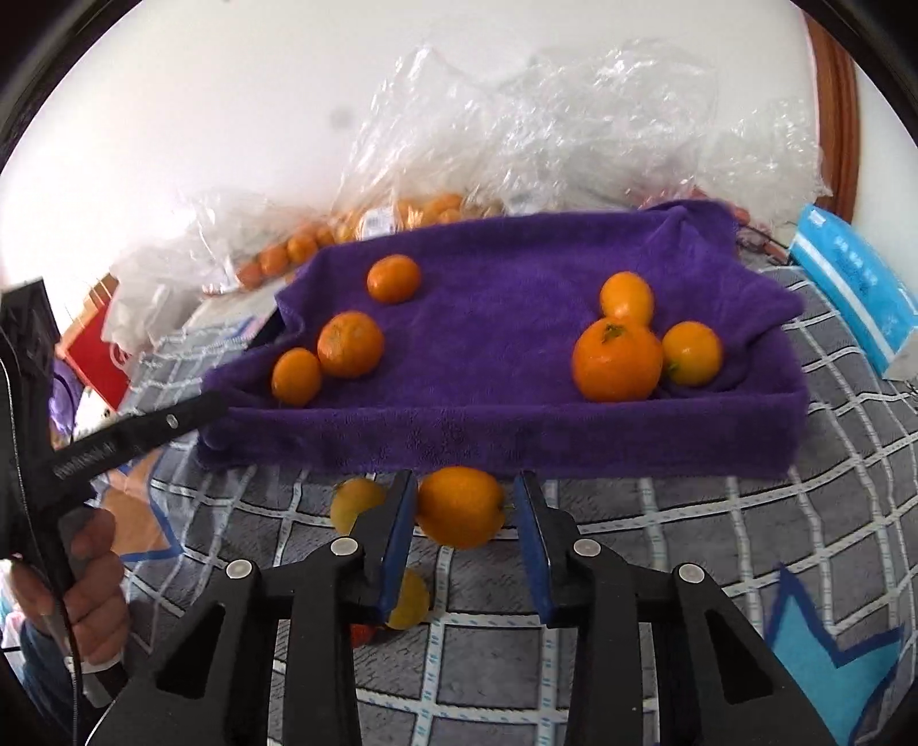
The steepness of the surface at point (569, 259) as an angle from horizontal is 5°.
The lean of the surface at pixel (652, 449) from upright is 15°.
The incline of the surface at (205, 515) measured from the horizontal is 0°.
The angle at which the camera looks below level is 43°.
